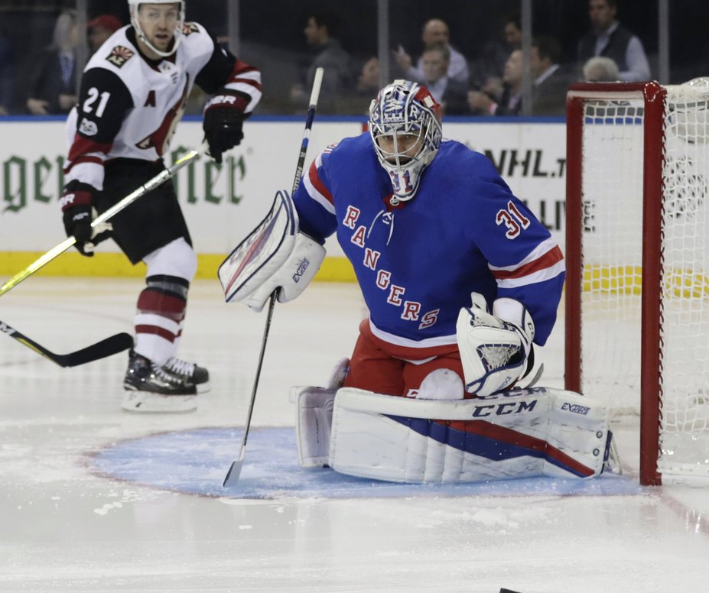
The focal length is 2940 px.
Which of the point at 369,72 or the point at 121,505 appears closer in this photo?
the point at 121,505

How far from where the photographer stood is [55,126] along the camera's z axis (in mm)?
14143

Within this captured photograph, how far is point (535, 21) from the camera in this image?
13618mm

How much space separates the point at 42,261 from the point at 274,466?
1.54 m

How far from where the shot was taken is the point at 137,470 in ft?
21.0

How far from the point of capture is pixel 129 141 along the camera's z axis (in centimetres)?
814

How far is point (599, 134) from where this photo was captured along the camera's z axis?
9.62 metres

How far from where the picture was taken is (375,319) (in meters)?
6.34

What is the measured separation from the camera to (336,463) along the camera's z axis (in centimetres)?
616

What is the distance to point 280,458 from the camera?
6619 mm

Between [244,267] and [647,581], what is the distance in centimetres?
208

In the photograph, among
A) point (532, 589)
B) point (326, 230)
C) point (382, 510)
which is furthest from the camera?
point (326, 230)

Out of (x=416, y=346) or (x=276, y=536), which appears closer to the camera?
(x=276, y=536)

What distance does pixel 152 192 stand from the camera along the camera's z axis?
26.6ft

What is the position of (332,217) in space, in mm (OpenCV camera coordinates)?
(-50, -178, 6609)

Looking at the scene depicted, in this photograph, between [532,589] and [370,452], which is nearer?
[532,589]

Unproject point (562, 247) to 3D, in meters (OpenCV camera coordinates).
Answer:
(0.95, -0.22, 13.36)

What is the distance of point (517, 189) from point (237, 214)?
144 centimetres

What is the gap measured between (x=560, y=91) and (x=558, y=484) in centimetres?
768

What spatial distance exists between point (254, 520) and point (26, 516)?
454 millimetres

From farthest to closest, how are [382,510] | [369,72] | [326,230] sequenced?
[369,72] > [326,230] > [382,510]

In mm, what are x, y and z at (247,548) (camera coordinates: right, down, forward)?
(-187, 440, 5131)

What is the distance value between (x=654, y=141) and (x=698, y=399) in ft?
5.72
